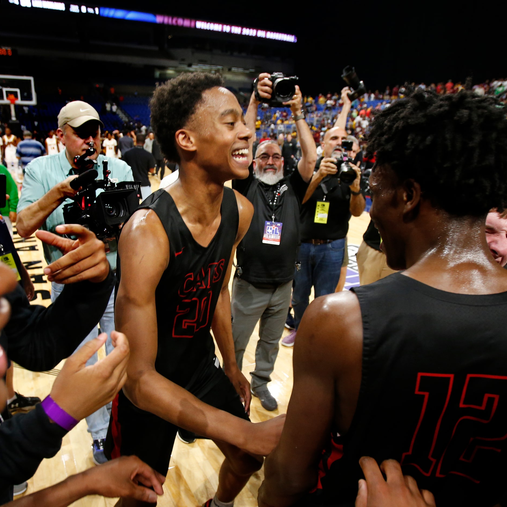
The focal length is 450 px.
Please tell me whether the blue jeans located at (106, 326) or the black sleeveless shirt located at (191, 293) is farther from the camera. the blue jeans
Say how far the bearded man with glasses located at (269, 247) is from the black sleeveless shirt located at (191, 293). 0.95 m
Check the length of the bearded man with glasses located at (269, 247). 1.85 m
